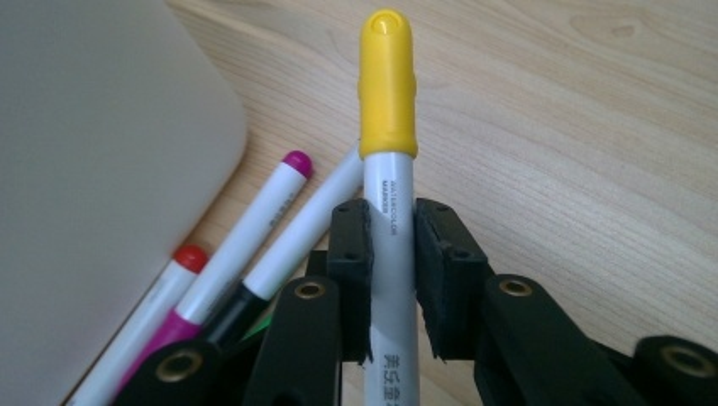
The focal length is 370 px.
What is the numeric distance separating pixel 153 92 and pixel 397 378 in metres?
0.113

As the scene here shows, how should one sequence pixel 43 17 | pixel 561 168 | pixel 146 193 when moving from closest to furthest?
pixel 43 17 → pixel 146 193 → pixel 561 168

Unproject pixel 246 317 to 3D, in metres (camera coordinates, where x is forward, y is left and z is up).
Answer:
(0.153, 0.047, -0.048)

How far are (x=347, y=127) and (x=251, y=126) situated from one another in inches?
2.09

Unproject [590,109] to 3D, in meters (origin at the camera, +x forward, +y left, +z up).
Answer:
(0.166, -0.105, 0.043)

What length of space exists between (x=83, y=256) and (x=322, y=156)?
0.105 m

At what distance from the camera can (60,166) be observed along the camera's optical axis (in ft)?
0.344

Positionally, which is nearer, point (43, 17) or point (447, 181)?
point (43, 17)

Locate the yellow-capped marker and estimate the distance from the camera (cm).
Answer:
(390, 254), 9.2 cm

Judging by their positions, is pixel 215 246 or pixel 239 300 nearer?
pixel 239 300

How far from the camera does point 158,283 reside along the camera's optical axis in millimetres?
162

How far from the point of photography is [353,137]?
183mm

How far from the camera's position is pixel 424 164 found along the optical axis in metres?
0.172

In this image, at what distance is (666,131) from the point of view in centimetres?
15.7

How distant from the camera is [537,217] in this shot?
15.6cm

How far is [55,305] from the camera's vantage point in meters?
0.128

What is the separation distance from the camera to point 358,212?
0.092 metres

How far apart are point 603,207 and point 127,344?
0.689ft
